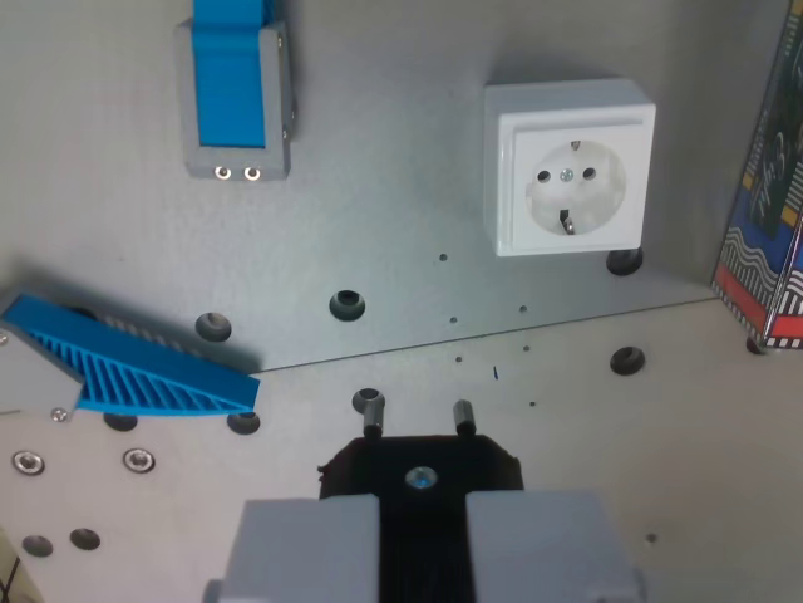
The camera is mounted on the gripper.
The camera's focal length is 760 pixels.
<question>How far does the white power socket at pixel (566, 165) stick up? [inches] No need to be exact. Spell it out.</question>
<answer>two inches</answer>
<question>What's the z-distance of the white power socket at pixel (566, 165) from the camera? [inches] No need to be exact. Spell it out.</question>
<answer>thirteen inches</answer>
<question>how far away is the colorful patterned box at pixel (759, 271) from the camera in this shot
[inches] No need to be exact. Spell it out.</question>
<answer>thirteen inches</answer>
